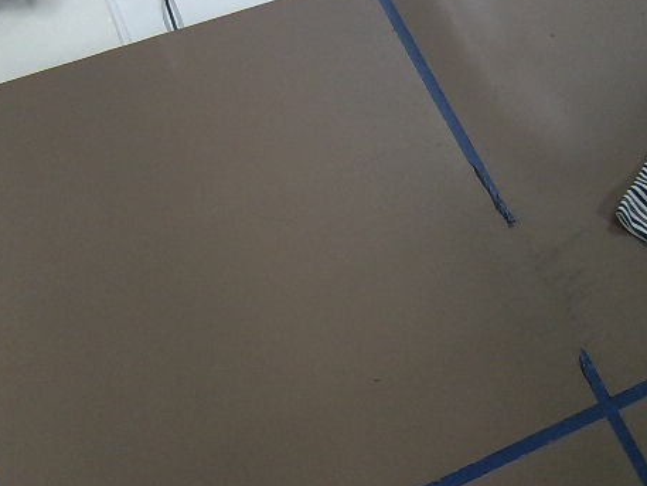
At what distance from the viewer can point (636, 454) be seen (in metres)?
0.457

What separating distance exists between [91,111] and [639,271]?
437 millimetres

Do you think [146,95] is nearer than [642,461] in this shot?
No

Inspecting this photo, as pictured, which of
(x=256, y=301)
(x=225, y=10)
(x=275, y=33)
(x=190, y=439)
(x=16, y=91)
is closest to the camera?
(x=190, y=439)

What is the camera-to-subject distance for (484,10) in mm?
572

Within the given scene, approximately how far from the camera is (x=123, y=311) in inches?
18.05

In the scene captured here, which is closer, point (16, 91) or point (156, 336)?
point (156, 336)

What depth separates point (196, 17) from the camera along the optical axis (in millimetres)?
658

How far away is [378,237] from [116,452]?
235mm

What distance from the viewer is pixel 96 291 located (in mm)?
461

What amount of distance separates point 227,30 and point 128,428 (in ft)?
1.054

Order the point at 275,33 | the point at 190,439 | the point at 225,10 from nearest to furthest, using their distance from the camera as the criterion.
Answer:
1. the point at 190,439
2. the point at 275,33
3. the point at 225,10

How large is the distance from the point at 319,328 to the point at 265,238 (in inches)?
3.04

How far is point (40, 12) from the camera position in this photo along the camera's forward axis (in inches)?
25.41

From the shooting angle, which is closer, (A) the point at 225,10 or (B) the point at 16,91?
(B) the point at 16,91

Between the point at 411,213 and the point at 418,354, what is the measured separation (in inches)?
4.24

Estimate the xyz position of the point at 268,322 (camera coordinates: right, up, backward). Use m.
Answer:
(-0.039, -0.056, -0.465)

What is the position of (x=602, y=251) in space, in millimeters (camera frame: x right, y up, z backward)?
(212, -6, -506)

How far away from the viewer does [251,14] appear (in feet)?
1.803

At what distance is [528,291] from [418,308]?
3.33 inches

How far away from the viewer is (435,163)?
51.9 cm

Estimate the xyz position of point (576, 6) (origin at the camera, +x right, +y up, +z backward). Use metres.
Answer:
(0.222, 0.208, -0.582)

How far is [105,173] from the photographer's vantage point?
491mm
